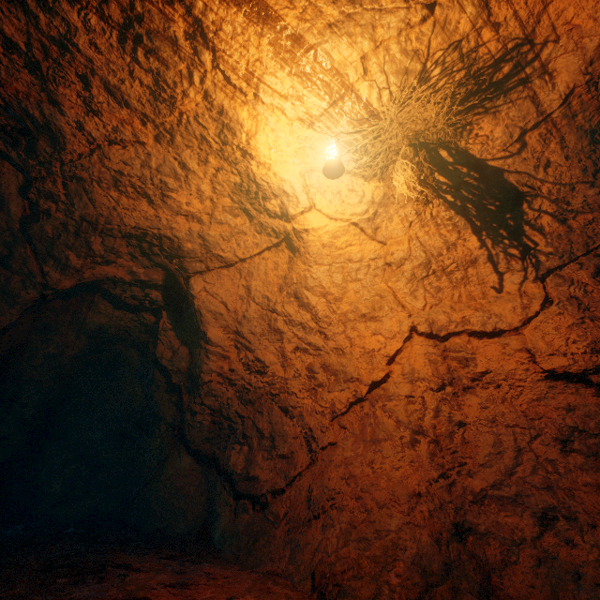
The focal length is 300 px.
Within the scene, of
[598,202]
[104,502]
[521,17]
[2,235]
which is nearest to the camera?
[521,17]

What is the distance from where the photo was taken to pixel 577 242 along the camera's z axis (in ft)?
11.8

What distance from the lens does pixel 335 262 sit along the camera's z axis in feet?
15.2

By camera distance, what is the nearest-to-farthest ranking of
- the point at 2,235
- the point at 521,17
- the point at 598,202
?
the point at 521,17 → the point at 598,202 → the point at 2,235

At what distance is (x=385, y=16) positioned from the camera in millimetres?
3158

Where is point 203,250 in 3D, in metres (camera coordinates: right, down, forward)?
(-1.58, -0.81, 4.94)

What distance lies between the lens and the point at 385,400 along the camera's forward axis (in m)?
3.59

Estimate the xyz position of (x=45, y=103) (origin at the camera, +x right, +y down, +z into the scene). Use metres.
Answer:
(-2.96, -2.28, 3.49)

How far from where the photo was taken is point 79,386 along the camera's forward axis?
5.32 metres

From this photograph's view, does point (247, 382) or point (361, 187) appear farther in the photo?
point (247, 382)

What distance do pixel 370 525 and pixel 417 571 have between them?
46 cm

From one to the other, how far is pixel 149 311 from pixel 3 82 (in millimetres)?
3392

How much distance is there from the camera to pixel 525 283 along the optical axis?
367 centimetres

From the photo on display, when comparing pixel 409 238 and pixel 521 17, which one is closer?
pixel 521 17

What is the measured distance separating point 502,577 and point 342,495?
1.37 metres

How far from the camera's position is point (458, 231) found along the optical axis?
4.21 metres

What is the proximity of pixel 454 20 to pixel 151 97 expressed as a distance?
3381mm

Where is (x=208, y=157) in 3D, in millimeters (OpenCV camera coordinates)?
(-1251, -1944, 4105)

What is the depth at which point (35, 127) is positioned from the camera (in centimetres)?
366

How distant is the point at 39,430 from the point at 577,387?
23.6 feet

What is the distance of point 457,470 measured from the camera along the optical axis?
121 inches

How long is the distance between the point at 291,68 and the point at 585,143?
3.63 meters

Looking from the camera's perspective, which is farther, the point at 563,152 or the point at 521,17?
the point at 563,152
